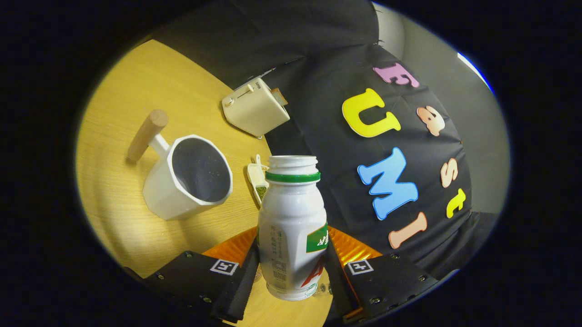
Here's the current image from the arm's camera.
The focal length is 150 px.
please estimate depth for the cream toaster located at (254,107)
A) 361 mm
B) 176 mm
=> A
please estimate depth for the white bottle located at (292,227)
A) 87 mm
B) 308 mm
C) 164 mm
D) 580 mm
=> A
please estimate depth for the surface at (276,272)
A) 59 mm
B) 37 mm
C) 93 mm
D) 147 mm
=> C
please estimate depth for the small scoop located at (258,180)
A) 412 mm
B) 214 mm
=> A
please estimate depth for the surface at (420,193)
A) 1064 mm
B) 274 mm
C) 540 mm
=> C
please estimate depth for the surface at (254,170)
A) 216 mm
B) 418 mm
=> B
